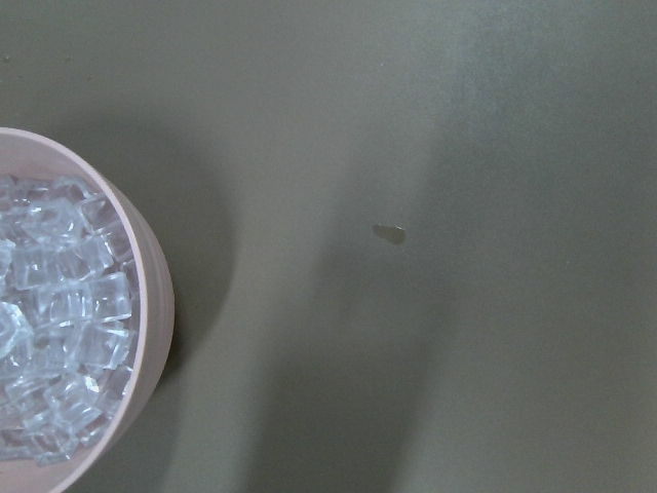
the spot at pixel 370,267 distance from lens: 309 millimeters
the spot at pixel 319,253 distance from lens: 316 millimeters
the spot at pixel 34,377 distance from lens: 272 millimeters
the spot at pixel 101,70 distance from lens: 360 millimeters
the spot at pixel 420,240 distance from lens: 306 millimeters
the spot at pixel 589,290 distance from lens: 286 millimeters
